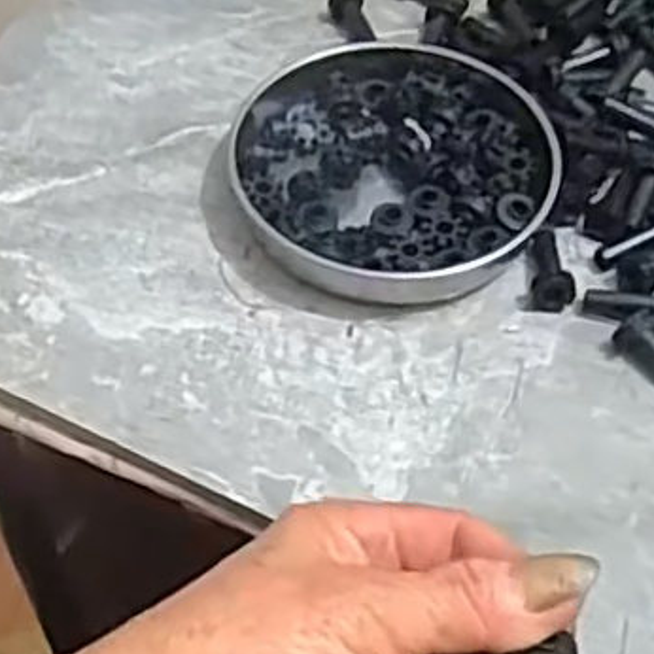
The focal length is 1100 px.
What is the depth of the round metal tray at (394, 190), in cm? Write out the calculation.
Edges: (227, 174), (563, 174)
Real size ≈ 14.8 cm
Size in pixels = 563 - 227 = 336 px
Depth = focal length · real size / size in pixels = 1100 · 14.8 / 336 = 48.5 cm
